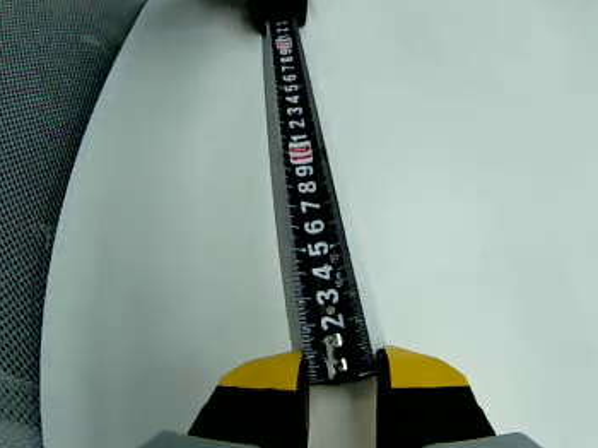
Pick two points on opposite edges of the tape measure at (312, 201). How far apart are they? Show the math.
Real size ≈ 2.7 cm
Edge pixels: (277, 209), (335, 196)
Size in the image = sqrt((335 - 277)^2 + (209 - 196)^2) = 59 px
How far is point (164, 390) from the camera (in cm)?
11.5
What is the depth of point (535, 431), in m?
0.10
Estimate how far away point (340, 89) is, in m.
0.22
